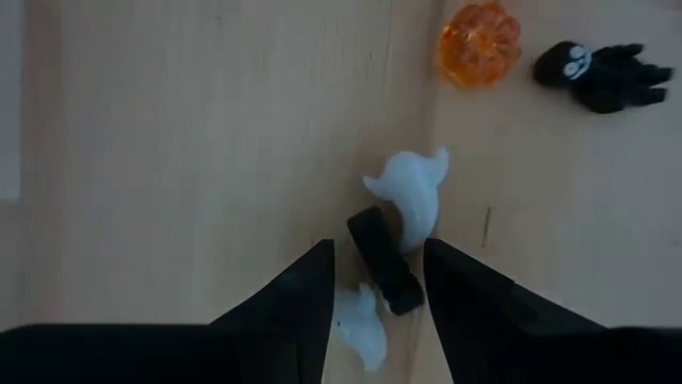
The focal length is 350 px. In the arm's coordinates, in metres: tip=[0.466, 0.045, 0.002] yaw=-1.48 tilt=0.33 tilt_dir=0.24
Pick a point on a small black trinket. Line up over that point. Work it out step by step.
Small black trinket: pixel (385, 261)
Where the gripper would land: (376, 252)
Offset right in the image ≈ 0.003 m
Offset up in the image ≈ -0.001 m
Image right, in the arm's axes = (cos(yaw), sin(yaw)) = (cos(-1.48), sin(-1.48)) = (0.091, -0.996)
Image up, in the arm's axes = (-sin(yaw), cos(yaw)) = (0.996, 0.091)
Move = offset right * image right + offset up * image up = 0.003 * (0.091, -0.996) + (-0.001) * (0.996, 0.091) = (-0.001, -0.003) m
Target = tip + move = (0.466, 0.045) + (-0.001, -0.003) = (0.465, 0.042) m
Length of the move = sqrt((-0.001)^2 + (-0.003)^2) = 0.003 m
Lined up before moving (within 0.02 m)? 0.003 < 0.02, so yes
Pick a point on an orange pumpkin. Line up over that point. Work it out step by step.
Orange pumpkin: pixel (477, 43)
Where the gripper would land: (376, 252)
Offset right in the image ≈ 0.029 m
Offset up in the image ≈ 0.063 m
Image right, in the arm's axes = (cos(yaw), sin(yaw)) = (cos(-1.48), sin(-1.48)) = (0.091, -0.996)
Image up, in the arm's axes = (-sin(yaw), cos(yaw)) = (0.996, 0.091)
Move = offset right * image right + offset up * image up = 0.029 * (0.091, -0.996) + 0.063 * (0.996, 0.091) = (0.065, -0.023) m
Target = tip + move = (0.466, 0.045) + (0.065, -0.023) = (0.531, 0.022) m
Length of the move = sqrt(0.065^2 + (-0.023)^2) = 0.069 m
Lined up before moving (within 0.02 m)? 0.069 >= 0.02, so no
